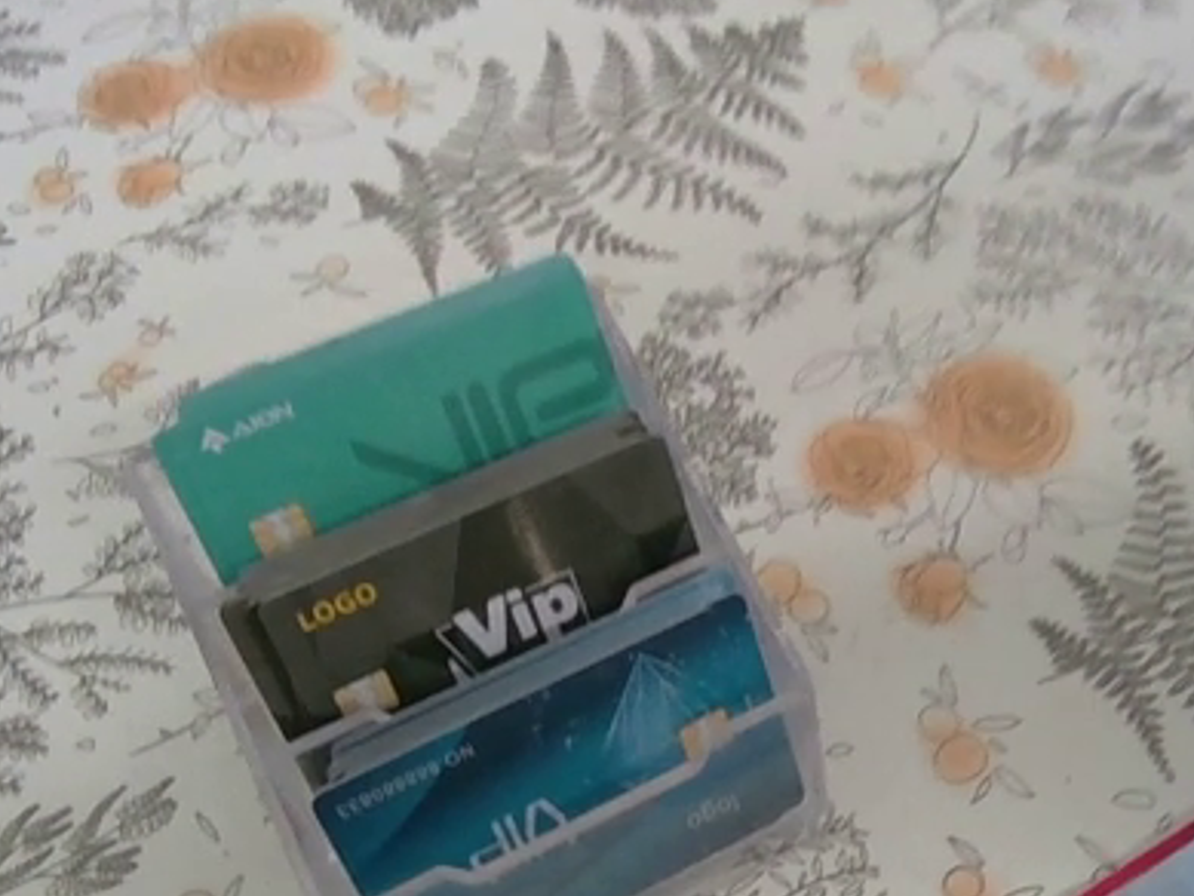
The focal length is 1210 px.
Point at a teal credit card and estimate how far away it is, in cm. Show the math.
Location: (302, 443)
Endpoints: (181, 499), (600, 316)
Size in the image = √((600 − 181)² + (499 − 316)²) = 457 px
True size ≈ 9.2 cm
Depth = focal length × true size ÷ size in the image = 1210 × 9.2 ÷ 457 = 24.4 cm
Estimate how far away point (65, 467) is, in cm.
30.9
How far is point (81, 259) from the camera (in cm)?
33.9
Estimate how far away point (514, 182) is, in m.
0.358
